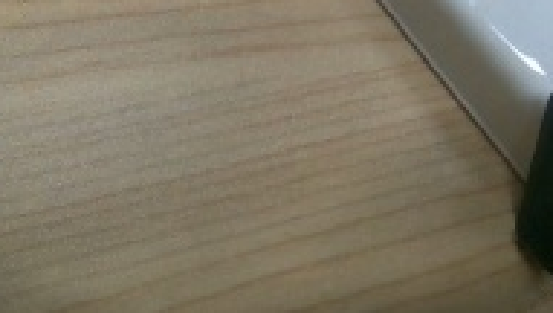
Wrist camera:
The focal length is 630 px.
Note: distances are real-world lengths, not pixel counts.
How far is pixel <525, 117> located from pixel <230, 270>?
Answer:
Roughly 2.0 inches
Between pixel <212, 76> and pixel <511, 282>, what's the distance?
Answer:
Roughly 2.2 inches
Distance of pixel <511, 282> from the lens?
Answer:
Roughly 4.1 inches
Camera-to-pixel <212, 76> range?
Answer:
Roughly 4.2 inches
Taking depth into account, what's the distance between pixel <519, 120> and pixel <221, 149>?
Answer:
Roughly 1.8 inches
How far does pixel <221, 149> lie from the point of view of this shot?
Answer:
Roughly 4.0 inches
